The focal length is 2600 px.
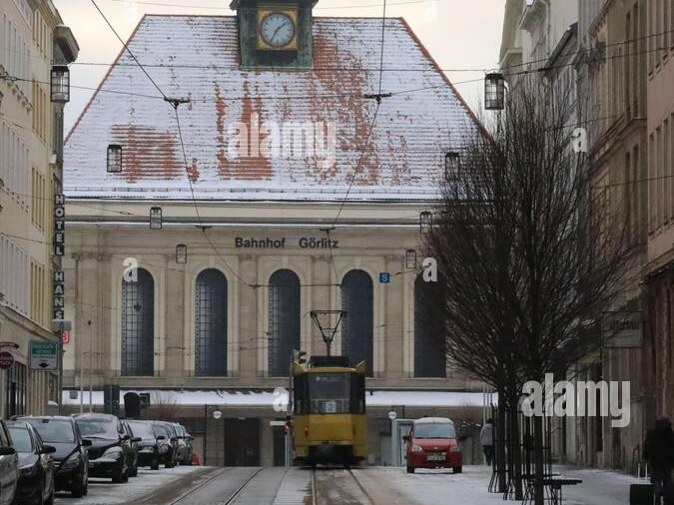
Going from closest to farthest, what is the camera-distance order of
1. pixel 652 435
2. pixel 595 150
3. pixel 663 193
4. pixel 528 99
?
pixel 652 435 < pixel 528 99 < pixel 663 193 < pixel 595 150

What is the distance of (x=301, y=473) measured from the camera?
76430 millimetres

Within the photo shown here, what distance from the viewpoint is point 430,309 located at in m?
60.3

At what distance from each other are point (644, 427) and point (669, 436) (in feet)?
75.5

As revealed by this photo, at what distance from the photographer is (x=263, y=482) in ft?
210

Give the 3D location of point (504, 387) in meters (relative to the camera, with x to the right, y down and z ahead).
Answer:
(3.45, 2.78, 53.77)

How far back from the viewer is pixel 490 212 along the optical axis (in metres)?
50.6

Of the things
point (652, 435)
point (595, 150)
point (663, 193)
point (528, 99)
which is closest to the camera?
point (652, 435)

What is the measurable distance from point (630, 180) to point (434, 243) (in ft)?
34.7

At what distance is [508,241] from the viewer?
49.6 meters

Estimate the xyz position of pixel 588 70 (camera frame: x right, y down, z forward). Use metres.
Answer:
(7.30, -5.28, 75.56)

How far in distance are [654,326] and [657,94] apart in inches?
219

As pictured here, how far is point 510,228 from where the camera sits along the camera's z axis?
162ft

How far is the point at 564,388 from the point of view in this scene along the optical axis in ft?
252

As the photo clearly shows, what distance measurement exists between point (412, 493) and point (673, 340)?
851 cm

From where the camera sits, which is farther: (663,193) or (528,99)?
(663,193)

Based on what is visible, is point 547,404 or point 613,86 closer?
point 547,404

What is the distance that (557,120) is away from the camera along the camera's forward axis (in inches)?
2022

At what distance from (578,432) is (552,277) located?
1197 inches

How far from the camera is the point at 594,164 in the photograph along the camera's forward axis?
226 feet

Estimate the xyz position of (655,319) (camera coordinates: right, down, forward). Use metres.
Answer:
(7.57, 1.60, 62.11)

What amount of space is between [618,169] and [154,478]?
1467 cm

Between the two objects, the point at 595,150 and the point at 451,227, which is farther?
the point at 595,150
